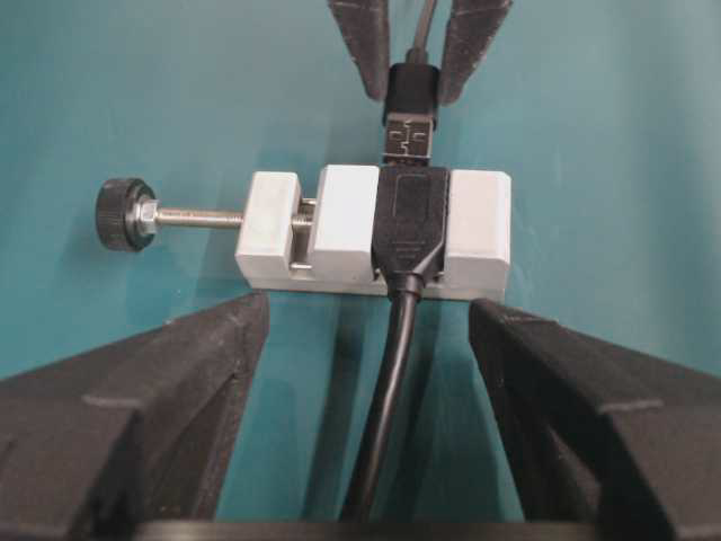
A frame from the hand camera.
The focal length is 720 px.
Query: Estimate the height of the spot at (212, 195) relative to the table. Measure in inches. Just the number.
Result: 0.0
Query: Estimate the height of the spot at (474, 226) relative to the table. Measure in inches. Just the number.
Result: 0.9
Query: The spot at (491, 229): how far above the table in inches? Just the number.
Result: 0.9
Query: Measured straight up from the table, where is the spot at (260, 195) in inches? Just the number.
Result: 0.8
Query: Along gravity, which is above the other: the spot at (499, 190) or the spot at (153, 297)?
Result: spot at (499, 190)
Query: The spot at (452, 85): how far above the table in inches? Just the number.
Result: 1.1
